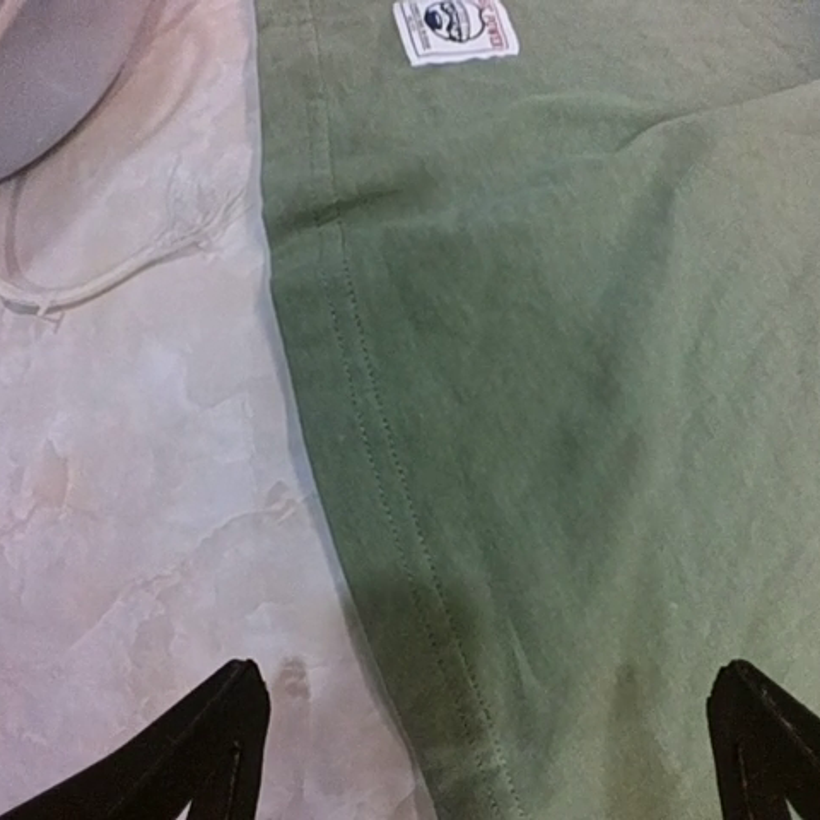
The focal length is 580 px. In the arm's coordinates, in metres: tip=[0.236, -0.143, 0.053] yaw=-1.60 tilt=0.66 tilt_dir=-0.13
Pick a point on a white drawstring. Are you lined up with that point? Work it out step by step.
White drawstring: at (185, 234)
Spot straight below the gripper: (471, 648)
Offset right in the image ≈ -0.091 m
Offset up in the image ≈ 0.118 m
Image right, in the arm's axes = (cos(yaw), sin(yaw)) = (cos(-1.60), sin(-1.60)) = (-0.029, -1.000)
Image up, in the arm's axes = (-sin(yaw), cos(yaw)) = (1.000, -0.029)
Move = offset right × image right + offset up × image up = -0.091 × (-0.029, -1.000) + 0.118 × (1.000, -0.029) = (0.121, 0.088) m
Target = tip + move = (0.236, -0.143) + (0.121, 0.088) = (0.357, -0.055) m
Length of the move = √(0.121² + 0.088²) = 0.150 m
Lined up (within 0.02 m)? 0.150 ≥ 0.02, so no
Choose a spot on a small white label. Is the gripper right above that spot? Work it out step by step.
Small white label: at (439, 29)
Spot straight below the gripper: (471, 648)
Offset right in the image ≈ -0.013 m
Offset up in the image ≈ 0.207 m
Image right, in the arm's axes = (cos(yaw), sin(yaw)) = (cos(-1.60), sin(-1.60)) = (-0.029, -1.000)
Image up, in the arm's axes = (-sin(yaw), cos(yaw)) = (1.000, -0.029)
Move = offset right × image right + offset up × image up = -0.013 × (-0.029, -1.000) + 0.207 × (1.000, -0.029) = (0.207, 0.007) m
Target = tip + move = (0.236, -0.143) + (0.207, 0.007) = (0.443, -0.136) m
Length of the move = √(0.207² + 0.007²) = 0.207 m
Lined up (within 0.02 m)? 0.207 ≥ 0.02, so no
